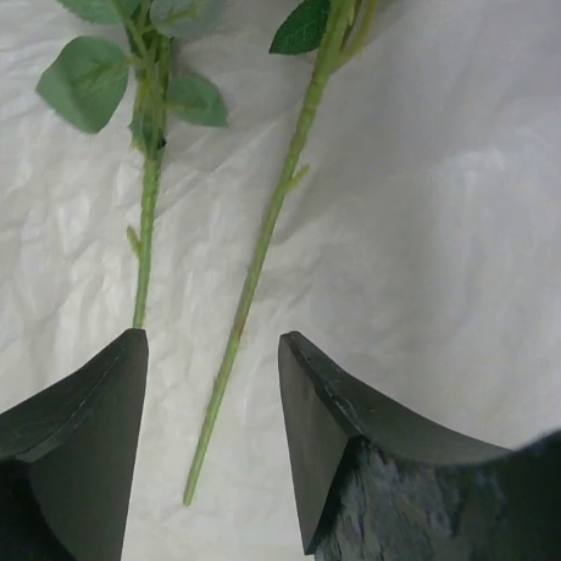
The paper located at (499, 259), relative to the gripper: left side or right side?
Answer:
right
how much further does the gripper need to advance to be level with the paper
Measure in centimeters.
Answer:
about 7.0 cm
